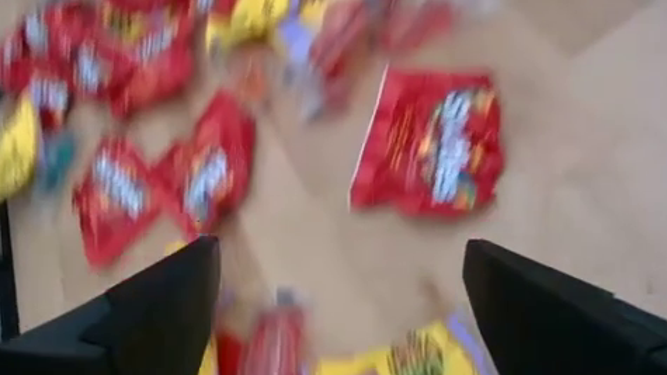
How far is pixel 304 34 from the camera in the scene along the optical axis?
272 mm

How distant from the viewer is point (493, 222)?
213 millimetres

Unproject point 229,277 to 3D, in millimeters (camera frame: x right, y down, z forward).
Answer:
(-59, 50, 253)

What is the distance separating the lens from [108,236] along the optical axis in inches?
11.21

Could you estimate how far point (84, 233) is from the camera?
28.9 centimetres

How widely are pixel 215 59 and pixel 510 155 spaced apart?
0.200 meters

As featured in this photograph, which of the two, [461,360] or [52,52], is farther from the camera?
[52,52]

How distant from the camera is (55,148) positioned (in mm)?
333

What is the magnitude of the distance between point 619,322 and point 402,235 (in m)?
0.157

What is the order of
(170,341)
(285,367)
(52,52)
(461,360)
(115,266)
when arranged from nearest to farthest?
(170,341) → (461,360) → (285,367) → (115,266) → (52,52)

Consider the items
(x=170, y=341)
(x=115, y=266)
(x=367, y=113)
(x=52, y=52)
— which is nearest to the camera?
(x=170, y=341)

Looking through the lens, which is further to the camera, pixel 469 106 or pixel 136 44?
pixel 136 44

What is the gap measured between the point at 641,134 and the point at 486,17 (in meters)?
0.095

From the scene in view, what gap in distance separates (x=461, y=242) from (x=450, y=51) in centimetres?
10.4

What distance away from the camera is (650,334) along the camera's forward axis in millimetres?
66

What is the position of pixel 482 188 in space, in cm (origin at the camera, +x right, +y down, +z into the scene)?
(6.7, 0.1, 21.2)

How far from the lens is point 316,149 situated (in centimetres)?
25.9

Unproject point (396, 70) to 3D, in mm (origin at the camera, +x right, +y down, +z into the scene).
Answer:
(35, -65, 253)

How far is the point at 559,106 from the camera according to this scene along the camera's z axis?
21.9 cm

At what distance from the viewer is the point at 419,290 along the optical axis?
215mm

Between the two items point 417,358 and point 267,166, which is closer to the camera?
point 417,358

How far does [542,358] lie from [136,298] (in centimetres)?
6.9

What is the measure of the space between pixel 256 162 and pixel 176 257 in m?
0.185
